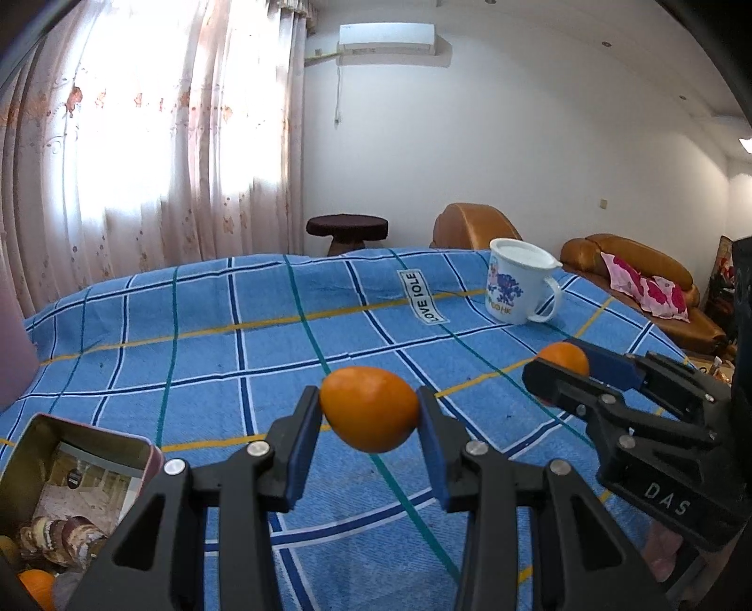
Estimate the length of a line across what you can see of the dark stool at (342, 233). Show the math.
Real span ≈ 50.4 cm
Edges: (317, 236), (387, 229)
Span in pixels = √((387 − 317)² + (236 − 229)²) = 70 px
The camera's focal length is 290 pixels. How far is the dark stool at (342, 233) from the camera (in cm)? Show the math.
Depth = focal length × real span ÷ span in pixels = 290 × 50.4 ÷ 70 = 208.8 cm
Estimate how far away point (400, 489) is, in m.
0.159
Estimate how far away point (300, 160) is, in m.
2.045
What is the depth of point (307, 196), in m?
2.357
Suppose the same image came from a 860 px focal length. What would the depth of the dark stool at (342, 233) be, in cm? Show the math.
Depth = focal length × real span ÷ span in pixels = 860 × 50.4 ÷ 70 = 619.2 cm
